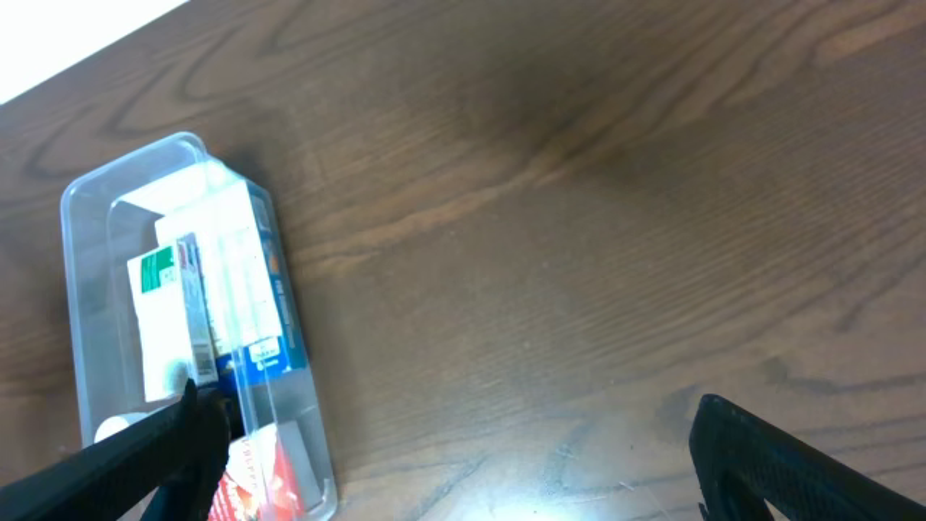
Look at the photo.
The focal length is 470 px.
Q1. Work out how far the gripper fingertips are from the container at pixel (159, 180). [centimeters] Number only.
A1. 39.3

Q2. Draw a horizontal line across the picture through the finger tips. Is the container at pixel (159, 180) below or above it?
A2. above

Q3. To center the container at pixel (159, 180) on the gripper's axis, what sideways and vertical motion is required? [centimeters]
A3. 24.9 left; 2.9 down

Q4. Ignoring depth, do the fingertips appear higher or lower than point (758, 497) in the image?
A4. higher

